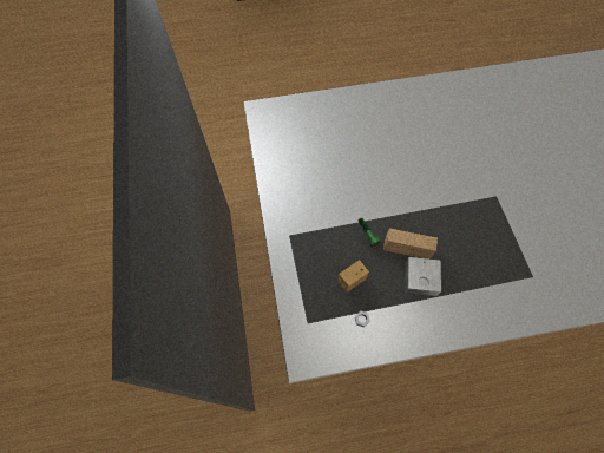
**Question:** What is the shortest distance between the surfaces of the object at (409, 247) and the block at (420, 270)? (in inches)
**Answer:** 0.5

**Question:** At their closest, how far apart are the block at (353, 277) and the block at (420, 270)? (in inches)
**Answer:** 3.8

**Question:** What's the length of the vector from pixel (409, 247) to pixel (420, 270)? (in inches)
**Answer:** 2.4

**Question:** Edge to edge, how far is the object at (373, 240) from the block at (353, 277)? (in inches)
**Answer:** 2.5

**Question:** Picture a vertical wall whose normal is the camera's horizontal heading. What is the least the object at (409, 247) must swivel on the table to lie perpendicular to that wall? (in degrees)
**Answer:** 76

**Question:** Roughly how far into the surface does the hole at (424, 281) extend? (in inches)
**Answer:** 0.4

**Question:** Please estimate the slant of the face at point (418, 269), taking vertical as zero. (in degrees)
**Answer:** 90

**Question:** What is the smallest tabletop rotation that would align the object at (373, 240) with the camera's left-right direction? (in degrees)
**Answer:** 63

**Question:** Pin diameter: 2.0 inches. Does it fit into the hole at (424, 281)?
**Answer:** No

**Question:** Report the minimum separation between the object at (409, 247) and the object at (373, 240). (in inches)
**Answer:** 0.5

